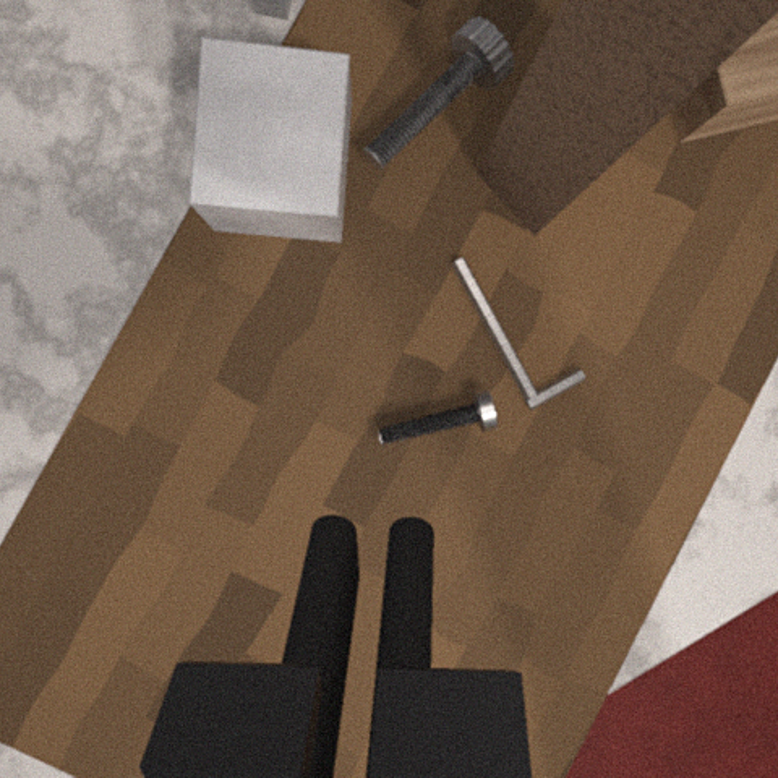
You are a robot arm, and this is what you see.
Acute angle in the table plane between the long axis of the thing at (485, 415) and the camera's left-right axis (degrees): 14
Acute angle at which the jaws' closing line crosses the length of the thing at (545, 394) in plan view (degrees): 60
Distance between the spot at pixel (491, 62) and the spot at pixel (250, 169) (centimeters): 11
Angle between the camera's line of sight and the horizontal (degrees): 88
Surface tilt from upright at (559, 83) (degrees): 0
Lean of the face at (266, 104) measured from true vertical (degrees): 90
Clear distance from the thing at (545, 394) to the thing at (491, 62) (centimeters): 5
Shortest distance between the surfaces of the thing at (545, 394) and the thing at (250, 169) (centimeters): 5
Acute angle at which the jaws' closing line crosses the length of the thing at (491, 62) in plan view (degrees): 46
